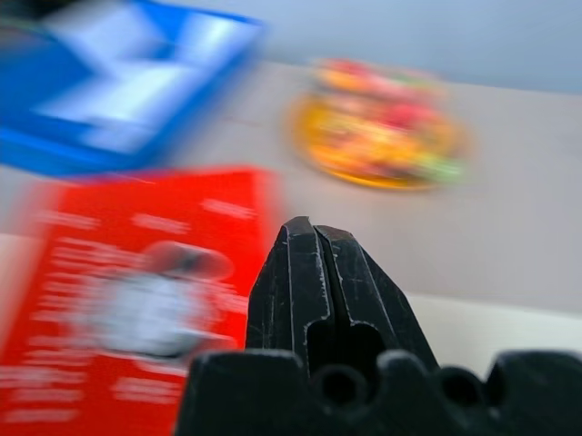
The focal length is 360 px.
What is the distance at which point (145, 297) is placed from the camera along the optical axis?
0.19m

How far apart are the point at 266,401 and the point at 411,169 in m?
0.33

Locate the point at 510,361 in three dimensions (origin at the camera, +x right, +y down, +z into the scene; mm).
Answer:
(30, 20, 49)

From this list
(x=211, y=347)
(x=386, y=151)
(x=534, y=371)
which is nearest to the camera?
(x=534, y=371)

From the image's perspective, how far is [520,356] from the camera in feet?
0.16

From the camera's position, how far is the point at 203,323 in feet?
0.61

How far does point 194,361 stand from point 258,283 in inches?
0.90

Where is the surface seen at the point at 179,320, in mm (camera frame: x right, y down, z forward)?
(-55, 53, 185)

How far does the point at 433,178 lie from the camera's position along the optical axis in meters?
0.38

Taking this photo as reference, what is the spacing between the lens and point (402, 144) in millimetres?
349

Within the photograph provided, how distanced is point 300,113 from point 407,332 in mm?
371

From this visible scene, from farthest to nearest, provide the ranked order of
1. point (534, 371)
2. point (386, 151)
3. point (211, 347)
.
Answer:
1. point (386, 151)
2. point (211, 347)
3. point (534, 371)

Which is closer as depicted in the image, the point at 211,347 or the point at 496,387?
the point at 496,387

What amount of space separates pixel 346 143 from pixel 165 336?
0.25 metres

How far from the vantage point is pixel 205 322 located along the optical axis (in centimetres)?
18.6

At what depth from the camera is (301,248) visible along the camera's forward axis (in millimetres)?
74

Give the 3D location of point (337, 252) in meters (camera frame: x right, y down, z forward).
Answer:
(0.010, 0.007, 0.074)

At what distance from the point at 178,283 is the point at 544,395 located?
0.18 metres

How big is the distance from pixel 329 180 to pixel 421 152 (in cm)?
9.4

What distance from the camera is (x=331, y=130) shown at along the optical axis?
1.203 feet

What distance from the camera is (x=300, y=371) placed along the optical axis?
0.05 metres

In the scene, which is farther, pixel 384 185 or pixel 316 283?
pixel 384 185
